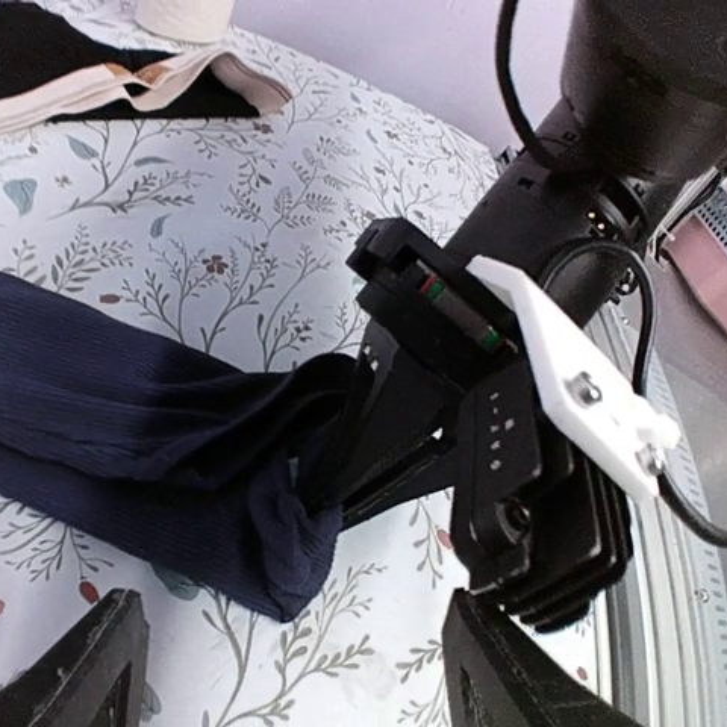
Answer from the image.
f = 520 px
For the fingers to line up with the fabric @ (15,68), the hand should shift 20.7 centimeters left.
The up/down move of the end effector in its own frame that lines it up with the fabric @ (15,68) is 14.8 centimeters up.
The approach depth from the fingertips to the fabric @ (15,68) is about 29.9 centimeters.
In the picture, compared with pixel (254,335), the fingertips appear lower.
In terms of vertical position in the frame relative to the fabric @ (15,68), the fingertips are further down.
